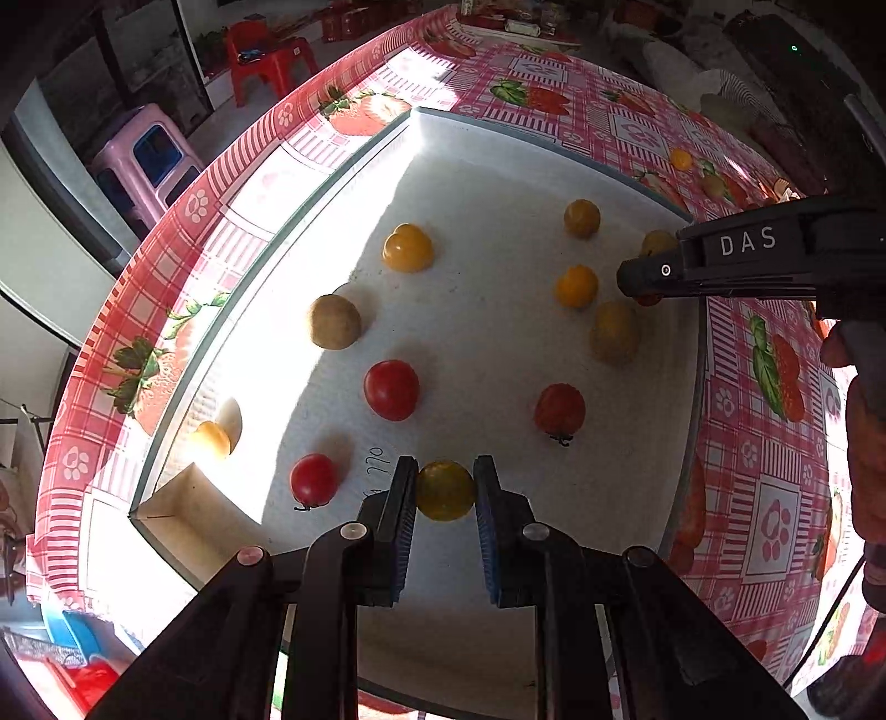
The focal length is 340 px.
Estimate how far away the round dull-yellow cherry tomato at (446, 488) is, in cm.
11.3
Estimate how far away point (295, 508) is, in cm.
12.7
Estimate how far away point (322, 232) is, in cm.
16.7
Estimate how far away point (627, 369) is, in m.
0.158
